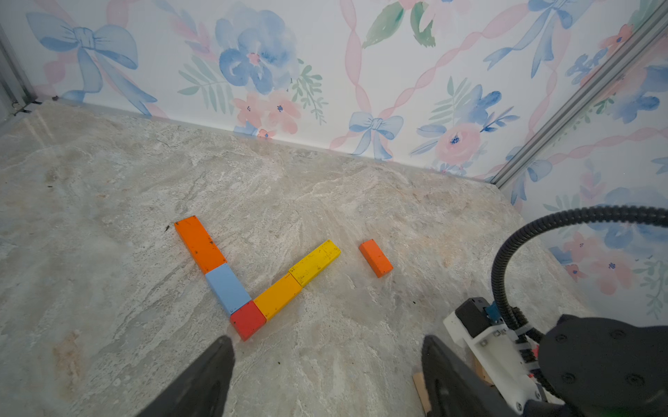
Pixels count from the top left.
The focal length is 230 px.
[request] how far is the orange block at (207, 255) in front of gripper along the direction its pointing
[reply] Roughly 18.8 centimetres.
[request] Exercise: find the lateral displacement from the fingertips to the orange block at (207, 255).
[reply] Left: 16.0 centimetres.
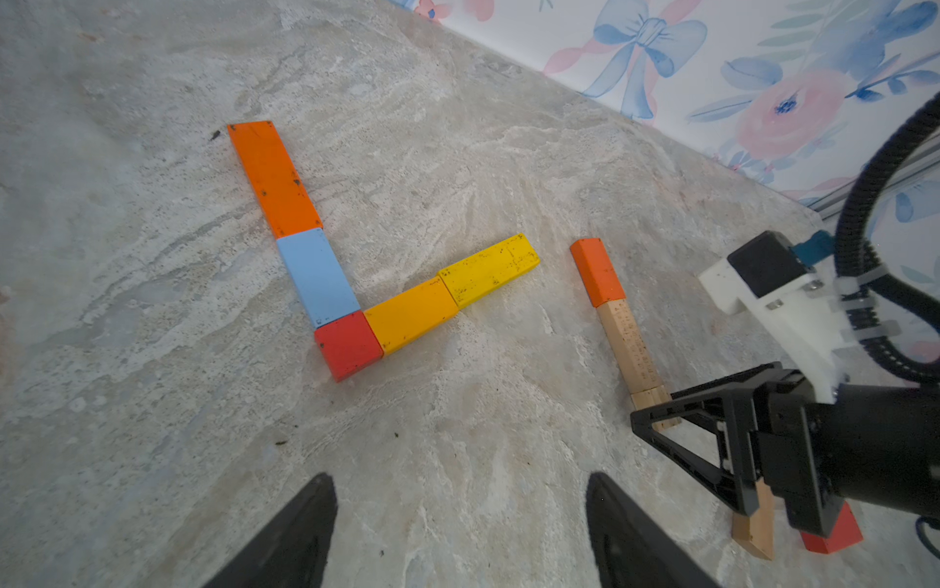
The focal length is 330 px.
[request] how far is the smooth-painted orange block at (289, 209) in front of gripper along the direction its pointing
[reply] Roughly 15.3 centimetres.
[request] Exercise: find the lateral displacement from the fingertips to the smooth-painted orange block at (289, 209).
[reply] Left: 11.3 centimetres.
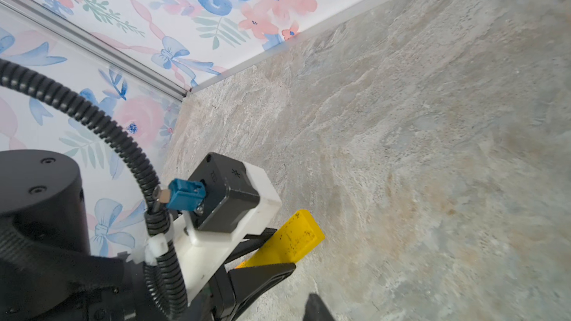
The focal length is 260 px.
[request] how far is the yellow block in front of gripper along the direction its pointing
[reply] Roughly 11.7 centimetres.
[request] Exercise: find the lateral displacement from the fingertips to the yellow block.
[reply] Right: 3.3 centimetres.
